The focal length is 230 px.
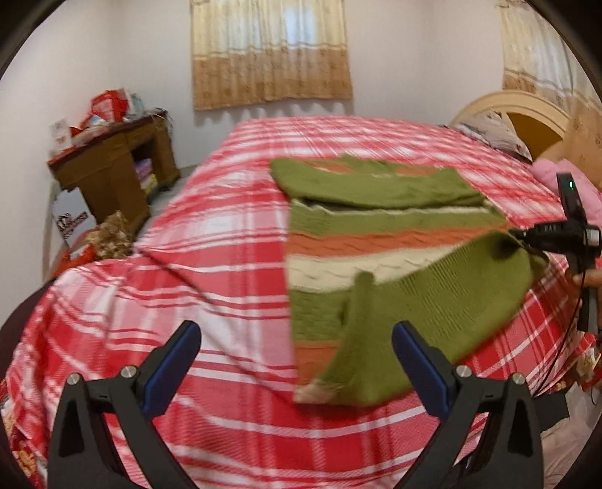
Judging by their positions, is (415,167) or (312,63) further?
(312,63)

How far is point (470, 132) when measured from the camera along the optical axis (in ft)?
3.729

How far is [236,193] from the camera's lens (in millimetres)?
356

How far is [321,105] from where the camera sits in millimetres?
1894

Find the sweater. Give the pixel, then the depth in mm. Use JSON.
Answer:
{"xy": [376, 240], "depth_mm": 256}

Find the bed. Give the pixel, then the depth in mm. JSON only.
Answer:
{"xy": [226, 263], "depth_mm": 236}

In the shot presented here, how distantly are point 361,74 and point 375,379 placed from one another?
252.3 centimetres

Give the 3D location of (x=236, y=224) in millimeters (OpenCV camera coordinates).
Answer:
(-74, -43, 288)

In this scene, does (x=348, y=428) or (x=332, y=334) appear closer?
(x=348, y=428)

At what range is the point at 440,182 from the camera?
388 millimetres

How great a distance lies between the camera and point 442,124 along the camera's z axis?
1816 mm

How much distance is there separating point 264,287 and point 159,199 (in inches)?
81.62

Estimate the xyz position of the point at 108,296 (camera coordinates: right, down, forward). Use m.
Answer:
(-0.200, 0.042, 0.185)

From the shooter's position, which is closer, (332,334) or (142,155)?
(332,334)

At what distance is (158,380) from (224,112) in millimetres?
2385

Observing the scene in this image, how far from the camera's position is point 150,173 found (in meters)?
1.640

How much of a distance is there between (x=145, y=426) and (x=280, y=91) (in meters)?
2.319

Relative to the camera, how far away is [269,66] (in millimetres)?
1552

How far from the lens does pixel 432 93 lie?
173.5 centimetres
